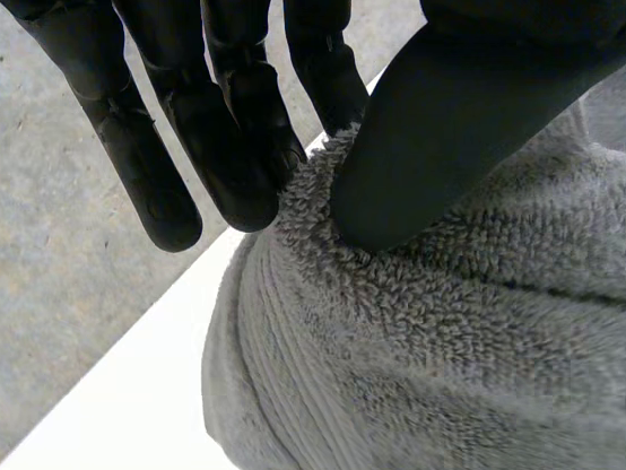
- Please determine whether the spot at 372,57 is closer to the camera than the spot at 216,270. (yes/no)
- no
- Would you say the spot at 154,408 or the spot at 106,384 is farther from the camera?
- the spot at 106,384
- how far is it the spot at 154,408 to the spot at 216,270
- 18.2 cm
